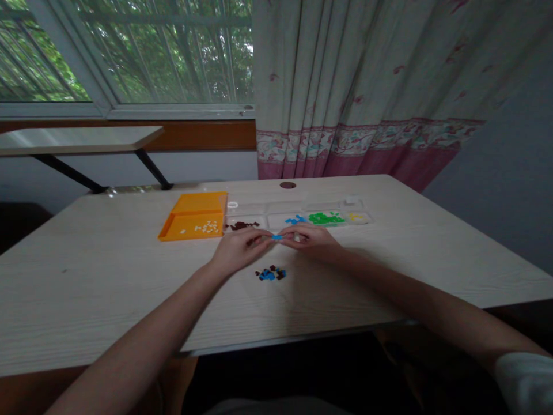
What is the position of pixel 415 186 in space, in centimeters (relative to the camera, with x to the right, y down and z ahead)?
(76.0, -15.8, 99.1)

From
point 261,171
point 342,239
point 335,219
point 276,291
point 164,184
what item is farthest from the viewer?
point 261,171

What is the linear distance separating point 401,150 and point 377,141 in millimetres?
145

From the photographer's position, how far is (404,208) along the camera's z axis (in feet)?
1.59

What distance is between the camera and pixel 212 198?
490mm

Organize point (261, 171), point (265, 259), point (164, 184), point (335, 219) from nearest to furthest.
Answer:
point (265, 259) → point (335, 219) → point (164, 184) → point (261, 171)

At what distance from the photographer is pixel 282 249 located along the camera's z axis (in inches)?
14.03

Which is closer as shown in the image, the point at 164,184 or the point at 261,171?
the point at 164,184

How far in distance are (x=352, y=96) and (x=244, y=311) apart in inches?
32.77

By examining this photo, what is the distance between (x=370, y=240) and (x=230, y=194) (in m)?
0.39

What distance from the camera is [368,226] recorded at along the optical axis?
426 millimetres

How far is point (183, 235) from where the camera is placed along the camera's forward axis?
1.252 ft

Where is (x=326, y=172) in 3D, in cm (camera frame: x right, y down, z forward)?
(22.9, -21.7, 81.5)

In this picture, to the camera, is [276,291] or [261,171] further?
[261,171]

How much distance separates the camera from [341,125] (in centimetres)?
67.9

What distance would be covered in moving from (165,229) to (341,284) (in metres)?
0.38

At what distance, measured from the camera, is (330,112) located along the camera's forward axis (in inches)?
23.41

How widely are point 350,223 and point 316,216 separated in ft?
0.27

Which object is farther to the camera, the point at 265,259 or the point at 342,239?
the point at 342,239

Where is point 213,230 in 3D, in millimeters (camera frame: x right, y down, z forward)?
(-143, 69, 398)

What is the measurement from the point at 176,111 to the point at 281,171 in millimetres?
498

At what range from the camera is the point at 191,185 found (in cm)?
58.0

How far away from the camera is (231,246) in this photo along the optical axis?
0.27 metres
